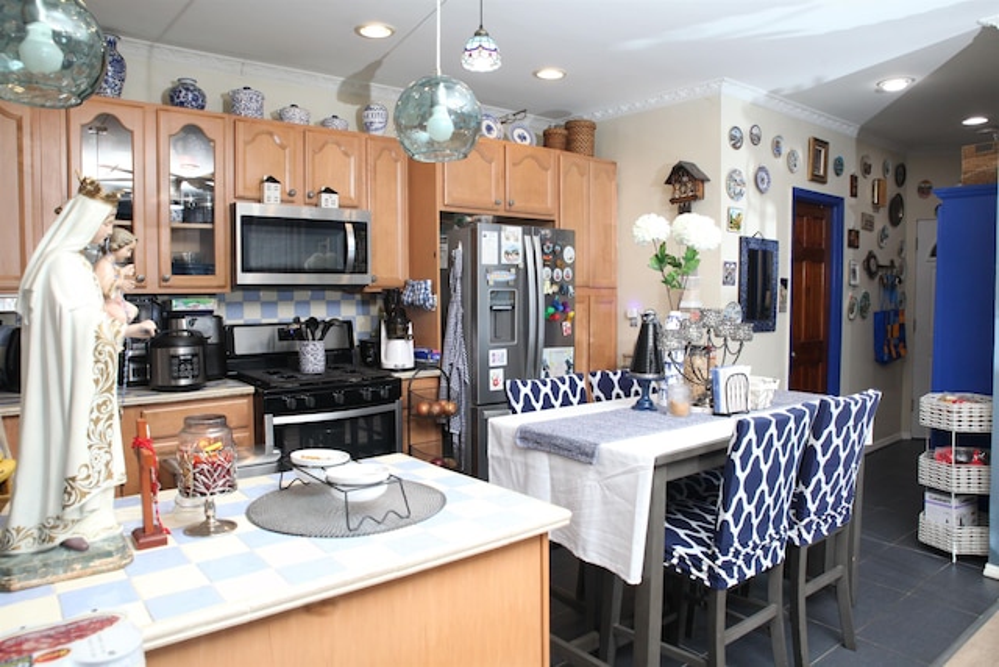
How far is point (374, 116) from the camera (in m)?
4.086
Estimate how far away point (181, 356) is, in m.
3.207
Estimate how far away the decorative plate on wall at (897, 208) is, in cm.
605.9
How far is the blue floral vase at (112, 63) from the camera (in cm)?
328.9
